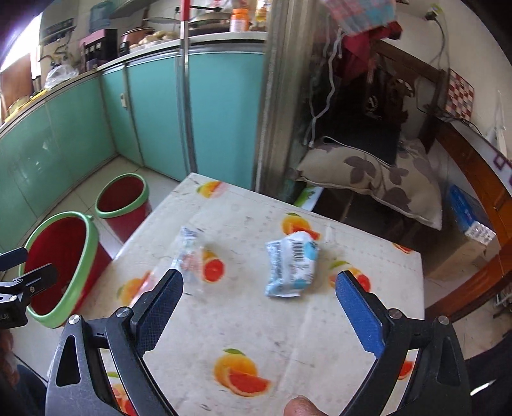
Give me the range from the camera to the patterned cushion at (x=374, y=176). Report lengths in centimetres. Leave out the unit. 48.0
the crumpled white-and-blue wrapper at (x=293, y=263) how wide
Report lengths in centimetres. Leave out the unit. 6.5
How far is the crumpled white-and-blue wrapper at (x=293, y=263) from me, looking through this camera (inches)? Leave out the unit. 10.4
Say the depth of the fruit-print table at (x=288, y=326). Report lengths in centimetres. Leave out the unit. 22.8
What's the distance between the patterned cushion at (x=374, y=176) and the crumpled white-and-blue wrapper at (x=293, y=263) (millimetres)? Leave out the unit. 397
